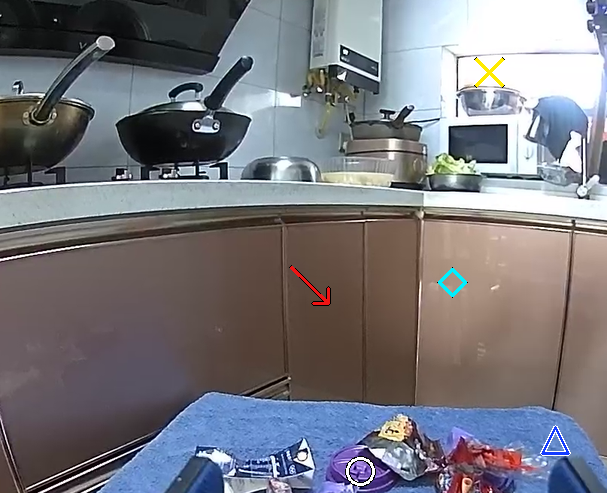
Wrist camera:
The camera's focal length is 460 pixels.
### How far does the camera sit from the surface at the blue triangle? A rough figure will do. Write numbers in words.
Fifty centimetres

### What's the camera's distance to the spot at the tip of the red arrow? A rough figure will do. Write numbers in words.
One hundred two centimetres

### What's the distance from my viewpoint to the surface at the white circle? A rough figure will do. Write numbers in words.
Forty-five centimetres

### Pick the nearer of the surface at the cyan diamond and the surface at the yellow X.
The surface at the cyan diamond

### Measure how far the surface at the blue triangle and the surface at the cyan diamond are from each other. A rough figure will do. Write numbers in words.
Eighty-two centimetres

